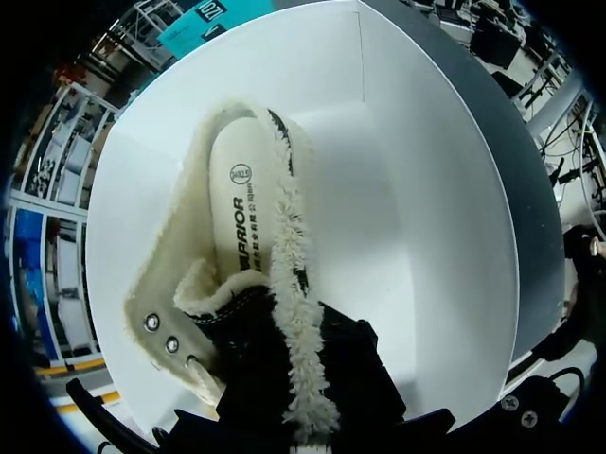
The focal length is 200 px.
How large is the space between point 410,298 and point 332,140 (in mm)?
183

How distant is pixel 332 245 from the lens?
0.622 ft

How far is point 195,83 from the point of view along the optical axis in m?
0.13

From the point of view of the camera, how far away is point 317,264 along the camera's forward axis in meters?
0.19

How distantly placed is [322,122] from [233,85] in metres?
0.11

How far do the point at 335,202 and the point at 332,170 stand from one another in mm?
35

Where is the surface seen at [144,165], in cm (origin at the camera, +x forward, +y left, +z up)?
(22.0, 25.5, 10.5)

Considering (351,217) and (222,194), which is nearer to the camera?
(222,194)

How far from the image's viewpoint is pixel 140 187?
0.24 meters

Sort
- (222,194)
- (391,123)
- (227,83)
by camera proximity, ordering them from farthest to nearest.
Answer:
(391,123)
(227,83)
(222,194)

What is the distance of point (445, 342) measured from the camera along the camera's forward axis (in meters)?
0.15

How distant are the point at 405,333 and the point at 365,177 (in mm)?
162

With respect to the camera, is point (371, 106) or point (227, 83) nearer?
point (227, 83)

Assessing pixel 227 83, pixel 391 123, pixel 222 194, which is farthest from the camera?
pixel 391 123

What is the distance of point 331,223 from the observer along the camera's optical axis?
0.19 meters

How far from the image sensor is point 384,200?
0.18 metres

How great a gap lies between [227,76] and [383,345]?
30.1 cm

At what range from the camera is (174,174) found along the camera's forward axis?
0.25 meters

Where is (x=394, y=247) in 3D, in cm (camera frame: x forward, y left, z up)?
(17.7, -8.1, -1.4)

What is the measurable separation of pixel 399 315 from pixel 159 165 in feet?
1.23

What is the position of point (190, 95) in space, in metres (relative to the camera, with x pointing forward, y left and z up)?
(0.140, 0.119, 0.138)

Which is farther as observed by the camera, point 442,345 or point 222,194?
point 442,345

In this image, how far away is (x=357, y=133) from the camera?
0.20 metres
